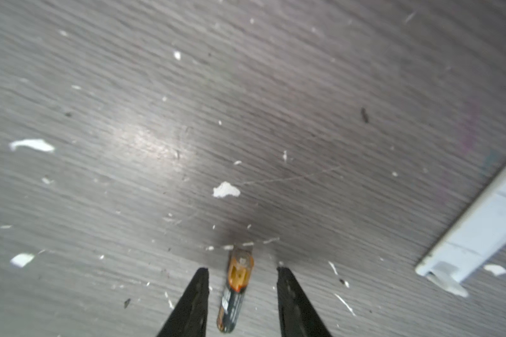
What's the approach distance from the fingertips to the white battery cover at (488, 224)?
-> 0.7 cm
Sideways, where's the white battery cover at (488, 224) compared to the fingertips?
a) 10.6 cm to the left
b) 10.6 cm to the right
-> b
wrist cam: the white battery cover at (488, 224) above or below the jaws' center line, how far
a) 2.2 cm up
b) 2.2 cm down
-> a
